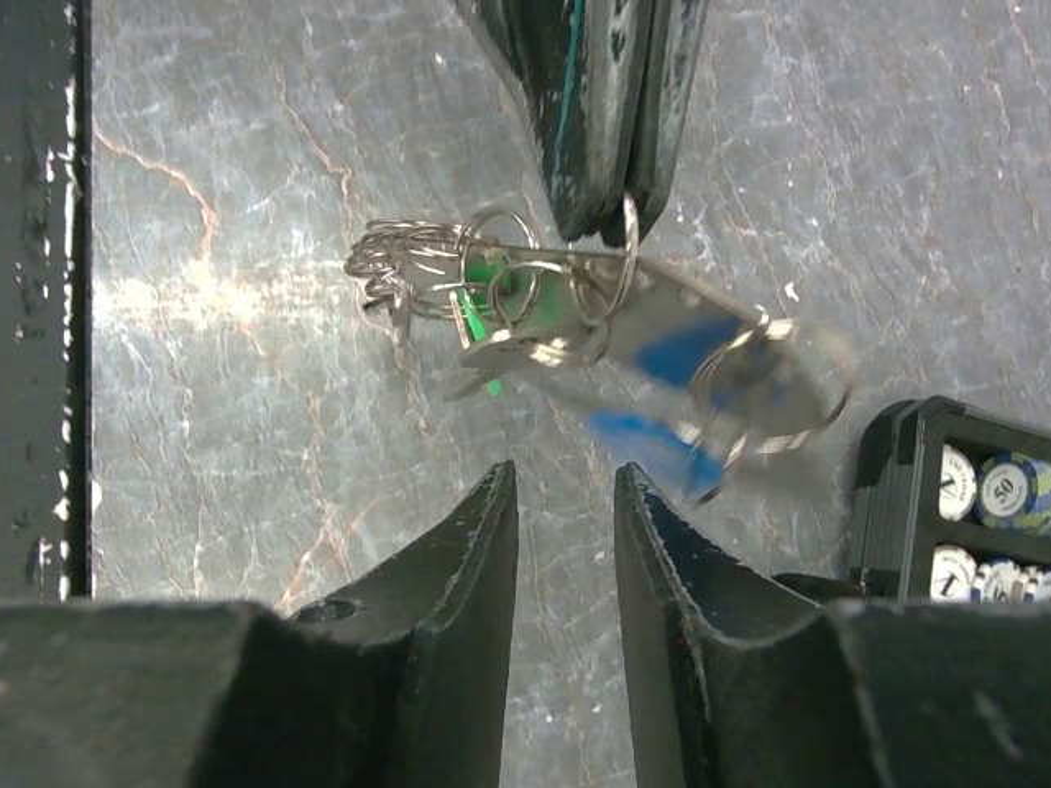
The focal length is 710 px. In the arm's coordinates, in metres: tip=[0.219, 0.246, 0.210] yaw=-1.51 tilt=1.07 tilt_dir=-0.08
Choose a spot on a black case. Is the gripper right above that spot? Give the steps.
Black case: at (897, 524)
Spot straight below the gripper: (460, 497)
Offset right in the image ≈ 0.204 m
Offset up in the image ≈ -0.012 m
Image right, in the arm's axes = (cos(yaw), sin(yaw)) = (cos(-1.51), sin(-1.51)) = (0.061, -0.998)
Image up, in the arm's axes = (-sin(yaw), cos(yaw)) = (0.998, 0.061)
Move = offset right × image right + offset up × image up = 0.204 × (0.061, -0.998) + (-0.012) × (0.998, 0.061) = (0.000, -0.204) m
Target = tip + move = (0.219, 0.246) + (0.000, -0.204) = (0.219, 0.042) m
Distance to move = √(0.000² + (-0.204)²) = 0.204 m
Lined up (within 0.02 m)? 0.204 ≥ 0.02, so no
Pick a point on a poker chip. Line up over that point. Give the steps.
Poker chip: at (951, 578)
Spot straight below the gripper: (460, 497)
Offset right in the image ≈ 0.237 m
Offset up in the image ≈ -0.038 m
Image right, in the arm's axes = (cos(yaw), sin(yaw)) = (cos(-1.51), sin(-1.51)) = (0.061, -0.998)
Image up, in the arm's axes = (-sin(yaw), cos(yaw)) = (0.998, 0.061)
Move = offset right × image right + offset up × image up = 0.237 × (0.061, -0.998) + (-0.038) × (0.998, 0.061) = (-0.023, -0.239) m
Target = tip + move = (0.219, 0.246) + (-0.023, -0.239) = (0.196, 0.007) m
Distance to move = √((-0.023)² + (-0.239)²) = 0.240 m
Lined up before the move (within 0.02 m)? 0.240 ≥ 0.02, so no
